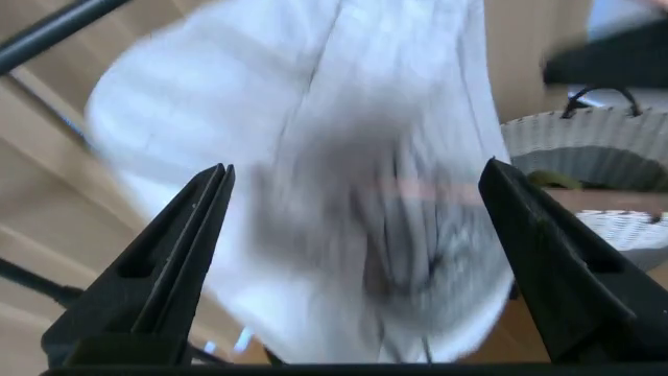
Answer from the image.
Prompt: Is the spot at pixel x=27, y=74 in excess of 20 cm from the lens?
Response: yes

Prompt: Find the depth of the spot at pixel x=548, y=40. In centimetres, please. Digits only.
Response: 89.3

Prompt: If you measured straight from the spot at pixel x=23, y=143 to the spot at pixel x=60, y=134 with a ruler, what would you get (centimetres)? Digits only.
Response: 5.1

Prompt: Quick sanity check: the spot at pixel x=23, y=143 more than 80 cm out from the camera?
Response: no

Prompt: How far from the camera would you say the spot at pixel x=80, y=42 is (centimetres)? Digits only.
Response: 47.8

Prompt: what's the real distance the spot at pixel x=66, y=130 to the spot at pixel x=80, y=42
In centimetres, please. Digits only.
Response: 14.8

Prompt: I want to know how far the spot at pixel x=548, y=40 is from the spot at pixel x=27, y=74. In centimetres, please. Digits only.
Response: 111.1

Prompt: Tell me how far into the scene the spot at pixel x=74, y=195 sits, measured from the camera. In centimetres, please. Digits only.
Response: 62.6

